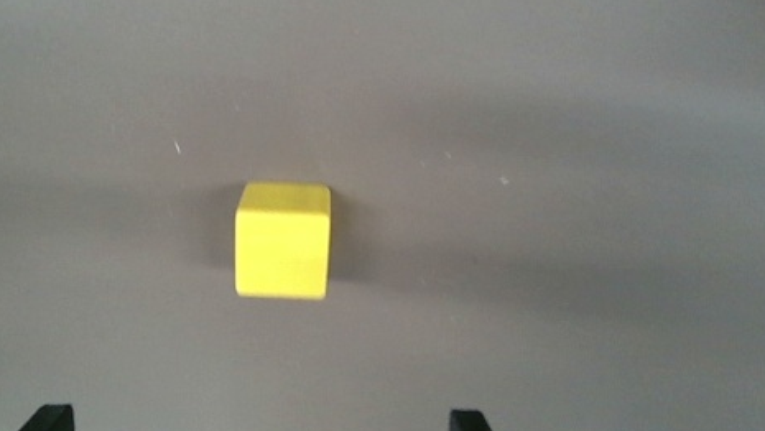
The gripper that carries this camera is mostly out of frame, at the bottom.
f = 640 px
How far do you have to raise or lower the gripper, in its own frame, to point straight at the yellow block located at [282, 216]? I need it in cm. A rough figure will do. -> up 3 centimetres
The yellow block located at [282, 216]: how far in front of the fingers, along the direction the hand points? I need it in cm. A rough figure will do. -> 17 centimetres
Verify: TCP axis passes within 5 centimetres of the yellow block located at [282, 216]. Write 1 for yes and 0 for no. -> 1
